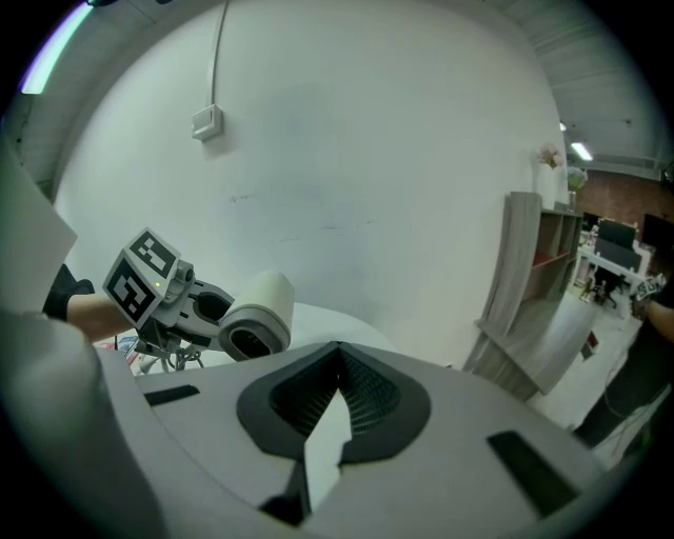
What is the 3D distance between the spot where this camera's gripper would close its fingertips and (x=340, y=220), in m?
0.386

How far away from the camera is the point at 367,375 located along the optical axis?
77mm

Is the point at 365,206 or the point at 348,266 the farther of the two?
the point at 348,266

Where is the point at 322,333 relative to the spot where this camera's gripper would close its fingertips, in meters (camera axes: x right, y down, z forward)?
(-0.026, 0.084, 0.208)

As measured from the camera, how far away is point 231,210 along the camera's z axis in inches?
16.13

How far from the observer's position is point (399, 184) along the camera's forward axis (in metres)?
0.416

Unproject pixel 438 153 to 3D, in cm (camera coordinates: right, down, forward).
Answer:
(31.0, -35.4, 38.2)

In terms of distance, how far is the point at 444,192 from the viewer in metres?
0.425

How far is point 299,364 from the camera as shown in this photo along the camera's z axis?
0.075 metres

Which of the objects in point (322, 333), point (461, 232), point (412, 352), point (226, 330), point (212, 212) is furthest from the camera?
point (412, 352)

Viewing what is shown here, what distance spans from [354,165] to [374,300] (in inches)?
16.86

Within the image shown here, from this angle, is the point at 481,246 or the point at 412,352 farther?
the point at 412,352

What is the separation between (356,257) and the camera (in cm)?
48.3

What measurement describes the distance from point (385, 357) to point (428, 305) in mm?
580

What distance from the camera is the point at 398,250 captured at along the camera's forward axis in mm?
482

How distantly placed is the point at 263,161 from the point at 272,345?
1.518ft

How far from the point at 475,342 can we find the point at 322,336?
3.053 feet

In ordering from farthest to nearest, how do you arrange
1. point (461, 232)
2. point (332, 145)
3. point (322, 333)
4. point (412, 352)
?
point (412, 352) > point (461, 232) > point (332, 145) > point (322, 333)

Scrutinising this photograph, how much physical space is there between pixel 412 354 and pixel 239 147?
102.5 cm

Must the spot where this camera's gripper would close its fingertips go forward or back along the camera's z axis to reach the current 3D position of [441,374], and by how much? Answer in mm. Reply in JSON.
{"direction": "back", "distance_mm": 40}

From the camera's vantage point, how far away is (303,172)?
0.392 m

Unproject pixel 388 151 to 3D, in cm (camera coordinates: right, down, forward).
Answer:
(14.0, -32.9, 38.2)

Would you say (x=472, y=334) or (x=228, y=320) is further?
(x=472, y=334)

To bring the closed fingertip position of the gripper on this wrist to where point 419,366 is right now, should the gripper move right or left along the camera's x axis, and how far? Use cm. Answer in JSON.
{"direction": "right", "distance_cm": 5.3}

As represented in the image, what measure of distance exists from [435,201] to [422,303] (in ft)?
1.204

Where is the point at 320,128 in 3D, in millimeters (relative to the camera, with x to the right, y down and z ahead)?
(-49, -377, 352)

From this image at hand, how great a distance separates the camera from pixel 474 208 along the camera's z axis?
0.443 meters
